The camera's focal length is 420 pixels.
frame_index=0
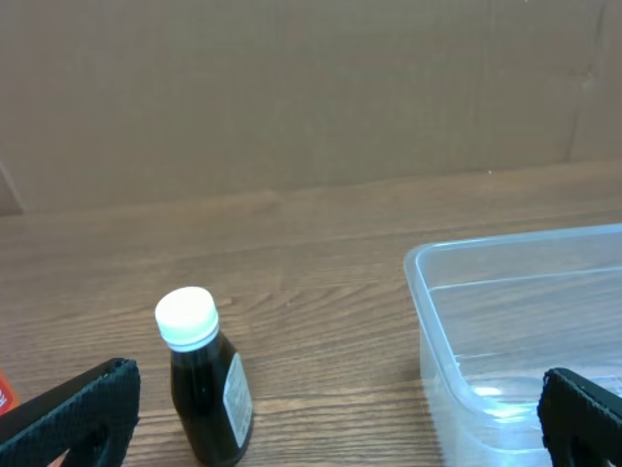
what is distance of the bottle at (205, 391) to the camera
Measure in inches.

9.0 inches

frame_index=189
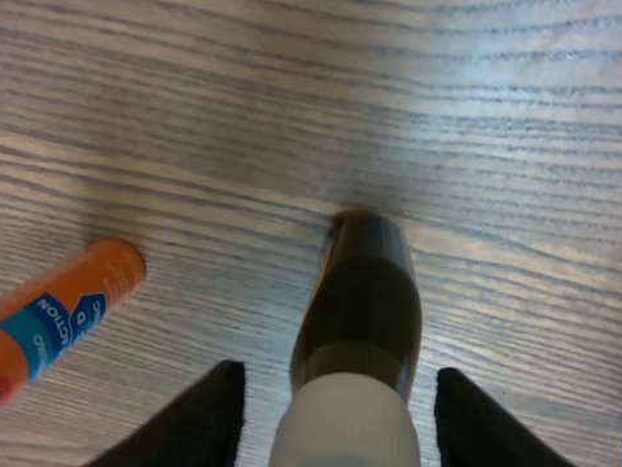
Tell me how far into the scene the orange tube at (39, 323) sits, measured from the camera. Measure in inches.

5.3 inches

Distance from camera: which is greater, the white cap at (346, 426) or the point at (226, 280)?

the point at (226, 280)

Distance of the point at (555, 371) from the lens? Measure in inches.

7.1 inches

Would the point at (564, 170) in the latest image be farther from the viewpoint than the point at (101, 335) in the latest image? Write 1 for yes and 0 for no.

0

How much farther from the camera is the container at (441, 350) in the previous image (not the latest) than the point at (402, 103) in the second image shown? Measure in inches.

1.5 inches

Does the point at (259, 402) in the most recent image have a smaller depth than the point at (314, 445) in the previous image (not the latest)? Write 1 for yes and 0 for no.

1

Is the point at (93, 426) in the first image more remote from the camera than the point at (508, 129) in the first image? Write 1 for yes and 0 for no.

0

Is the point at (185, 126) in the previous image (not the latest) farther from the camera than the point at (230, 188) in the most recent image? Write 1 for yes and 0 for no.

1

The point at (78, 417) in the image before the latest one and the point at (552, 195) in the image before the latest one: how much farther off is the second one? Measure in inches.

17.4 inches

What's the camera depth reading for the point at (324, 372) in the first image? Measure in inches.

12.4 inches

